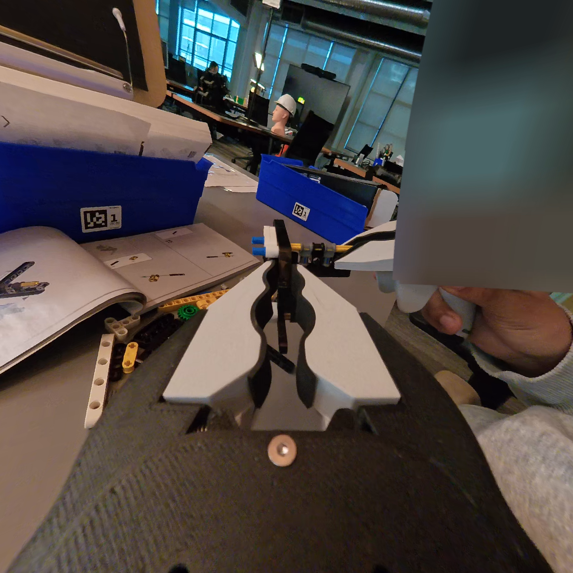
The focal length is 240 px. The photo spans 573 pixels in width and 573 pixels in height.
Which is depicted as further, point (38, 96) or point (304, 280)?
point (38, 96)

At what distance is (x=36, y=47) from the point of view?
11.18 inches

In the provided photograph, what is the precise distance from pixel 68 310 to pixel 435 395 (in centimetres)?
22.3

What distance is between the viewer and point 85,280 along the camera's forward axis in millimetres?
192

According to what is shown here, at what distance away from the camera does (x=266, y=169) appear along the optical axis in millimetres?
562

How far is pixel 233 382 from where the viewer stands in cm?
6.7

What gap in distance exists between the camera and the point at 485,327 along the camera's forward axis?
20.5 cm

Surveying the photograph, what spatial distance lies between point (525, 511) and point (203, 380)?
19.4cm

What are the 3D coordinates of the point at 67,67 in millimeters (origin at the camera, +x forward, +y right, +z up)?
(301, -274, 274)

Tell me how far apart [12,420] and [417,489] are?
0.683ft

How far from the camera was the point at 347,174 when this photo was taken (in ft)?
6.166

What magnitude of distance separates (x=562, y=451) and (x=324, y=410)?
0.608 feet

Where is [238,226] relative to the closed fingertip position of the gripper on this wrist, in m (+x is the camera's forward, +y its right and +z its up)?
(0.296, -0.091, 0.098)

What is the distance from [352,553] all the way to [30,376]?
0.215 m

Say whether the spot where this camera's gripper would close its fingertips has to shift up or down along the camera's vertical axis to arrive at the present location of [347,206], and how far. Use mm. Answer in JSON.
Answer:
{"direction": "up", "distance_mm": 150}

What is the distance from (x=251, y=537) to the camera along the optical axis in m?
0.039

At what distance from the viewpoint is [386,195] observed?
0.510 m

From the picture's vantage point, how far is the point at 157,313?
0.230m

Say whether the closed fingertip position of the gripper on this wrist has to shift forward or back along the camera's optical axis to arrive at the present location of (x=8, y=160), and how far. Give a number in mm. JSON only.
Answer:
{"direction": "forward", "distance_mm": 31}

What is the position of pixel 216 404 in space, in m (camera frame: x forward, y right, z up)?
(0.063, -0.018, -0.031)

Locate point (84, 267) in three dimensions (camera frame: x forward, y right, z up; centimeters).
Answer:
(20.2, -17.0, 1.6)

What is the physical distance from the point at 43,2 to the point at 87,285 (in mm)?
370

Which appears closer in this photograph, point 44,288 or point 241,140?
point 44,288

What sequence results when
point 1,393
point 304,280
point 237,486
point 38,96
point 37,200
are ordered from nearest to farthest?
1. point 237,486
2. point 304,280
3. point 1,393
4. point 38,96
5. point 37,200

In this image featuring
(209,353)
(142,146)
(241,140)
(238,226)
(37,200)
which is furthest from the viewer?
(241,140)

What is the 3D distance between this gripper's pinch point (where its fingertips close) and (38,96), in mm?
221

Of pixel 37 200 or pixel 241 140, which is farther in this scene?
pixel 241 140
